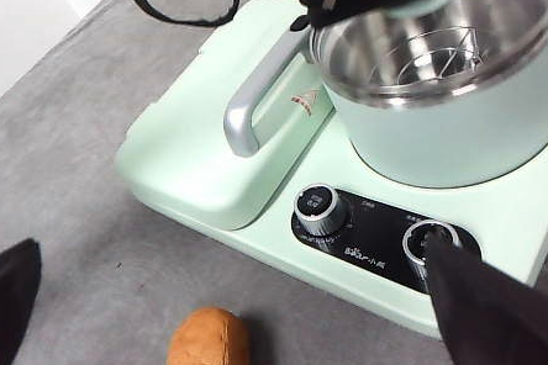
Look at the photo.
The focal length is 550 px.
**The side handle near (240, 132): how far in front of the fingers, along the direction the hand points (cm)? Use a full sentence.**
The forward offset of the side handle near (240, 132) from the gripper's fingertips along the gripper's axis is 29.3 cm.

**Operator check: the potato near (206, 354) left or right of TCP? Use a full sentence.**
Relative to the gripper, the potato near (206, 354) is on the left.

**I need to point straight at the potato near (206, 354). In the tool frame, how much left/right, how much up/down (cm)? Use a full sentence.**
In the tool frame, pointing the fingers straight at the potato near (206, 354) calls for a shift of 1.8 cm left and 21.8 cm down.

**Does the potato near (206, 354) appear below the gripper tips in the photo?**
Yes.

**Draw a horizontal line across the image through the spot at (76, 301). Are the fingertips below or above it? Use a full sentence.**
The fingertips appear above the spot at (76, 301) in the image.

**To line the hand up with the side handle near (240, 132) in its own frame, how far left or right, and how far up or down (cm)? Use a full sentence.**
To line the gripper up with the side handle near (240, 132) in its own frame, it should move 0.6 cm right and 9.1 cm down.

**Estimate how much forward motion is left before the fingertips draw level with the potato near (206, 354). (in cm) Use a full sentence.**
The approach-axis offset between the TCP and the potato near (206, 354) is 19.7 cm.

